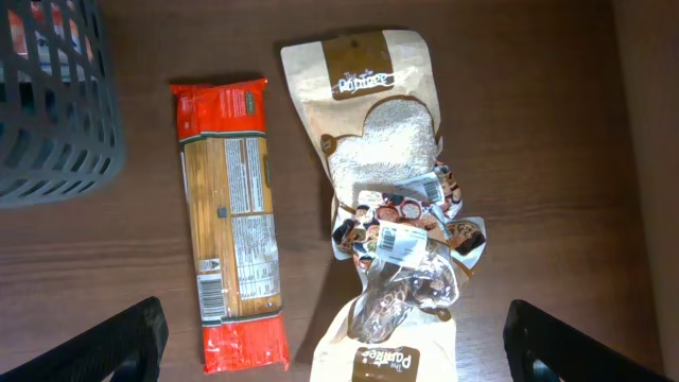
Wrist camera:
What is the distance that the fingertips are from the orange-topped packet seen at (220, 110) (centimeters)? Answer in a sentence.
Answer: The separation between the fingertips and the orange-topped packet measures 29.4 cm.
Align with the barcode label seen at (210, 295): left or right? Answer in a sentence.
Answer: Measured against the claw, the barcode label seen at (210, 295) lies left.
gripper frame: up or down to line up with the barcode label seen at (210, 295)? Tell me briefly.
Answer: It's down in the gripper's frame.
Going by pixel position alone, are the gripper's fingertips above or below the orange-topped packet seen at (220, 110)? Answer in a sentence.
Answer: The gripper's fingertips appear below the orange-topped packet seen at (220, 110) in the frame.
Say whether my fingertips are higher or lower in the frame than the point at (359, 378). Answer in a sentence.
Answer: The fingertips are higher in the frame.
